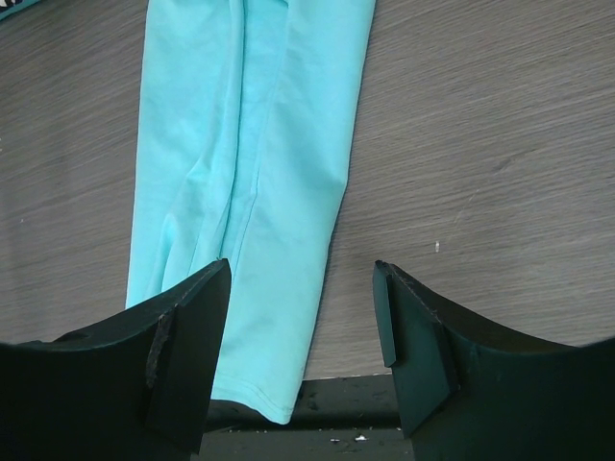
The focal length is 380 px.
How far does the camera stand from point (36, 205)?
1.499 feet

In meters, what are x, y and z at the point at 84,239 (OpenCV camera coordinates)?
(-0.257, 0.011, 0.427)

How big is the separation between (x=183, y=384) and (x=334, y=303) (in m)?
0.233

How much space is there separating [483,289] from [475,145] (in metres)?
0.110

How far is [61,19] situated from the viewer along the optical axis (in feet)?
1.484

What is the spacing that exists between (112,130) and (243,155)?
17.6 centimetres

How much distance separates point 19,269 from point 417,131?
49.3 cm

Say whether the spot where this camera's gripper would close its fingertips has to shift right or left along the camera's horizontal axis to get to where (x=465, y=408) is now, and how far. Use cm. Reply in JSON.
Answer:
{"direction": "right", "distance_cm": 3.2}

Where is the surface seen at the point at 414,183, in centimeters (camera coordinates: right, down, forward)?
(8.5, -3.7, 30.3)

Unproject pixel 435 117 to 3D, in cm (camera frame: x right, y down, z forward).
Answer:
(10.1, -9.0, 29.9)

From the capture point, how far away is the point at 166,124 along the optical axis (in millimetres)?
386

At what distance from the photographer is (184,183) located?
0.370 m

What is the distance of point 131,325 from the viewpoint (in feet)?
0.277

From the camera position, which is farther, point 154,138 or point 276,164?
point 154,138

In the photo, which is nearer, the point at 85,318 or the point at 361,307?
the point at 361,307

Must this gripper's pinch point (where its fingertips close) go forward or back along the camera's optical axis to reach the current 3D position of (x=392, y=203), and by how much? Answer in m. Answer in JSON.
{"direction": "forward", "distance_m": 0.160}

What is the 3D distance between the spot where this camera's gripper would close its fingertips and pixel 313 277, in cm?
17.3

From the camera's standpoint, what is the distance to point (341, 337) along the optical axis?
0.320 meters

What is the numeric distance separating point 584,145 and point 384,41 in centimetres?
17.2

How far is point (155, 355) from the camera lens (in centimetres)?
8.1

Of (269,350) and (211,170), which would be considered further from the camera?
(211,170)

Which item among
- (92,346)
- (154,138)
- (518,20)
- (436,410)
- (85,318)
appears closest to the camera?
(92,346)

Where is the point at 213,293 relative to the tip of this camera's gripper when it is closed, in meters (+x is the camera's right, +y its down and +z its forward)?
(-0.029, 0.003, -0.023)

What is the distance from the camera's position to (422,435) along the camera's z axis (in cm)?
9.7

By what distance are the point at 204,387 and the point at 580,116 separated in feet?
0.984

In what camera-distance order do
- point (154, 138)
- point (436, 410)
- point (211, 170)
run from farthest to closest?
point (154, 138)
point (211, 170)
point (436, 410)

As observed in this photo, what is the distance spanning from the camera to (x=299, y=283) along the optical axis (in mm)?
327
